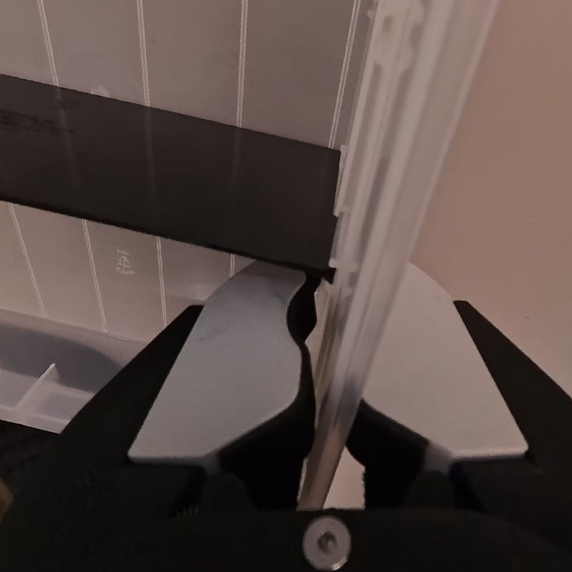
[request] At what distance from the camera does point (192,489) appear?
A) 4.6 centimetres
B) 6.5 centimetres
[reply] B
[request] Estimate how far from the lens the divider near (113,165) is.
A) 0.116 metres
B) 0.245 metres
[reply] A
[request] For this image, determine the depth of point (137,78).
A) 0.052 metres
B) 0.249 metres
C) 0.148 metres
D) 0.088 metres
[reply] C
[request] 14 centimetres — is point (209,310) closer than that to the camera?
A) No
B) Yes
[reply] B
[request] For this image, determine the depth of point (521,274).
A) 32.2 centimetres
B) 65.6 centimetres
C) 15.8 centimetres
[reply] C
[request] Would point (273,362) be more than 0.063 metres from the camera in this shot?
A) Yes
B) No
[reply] A
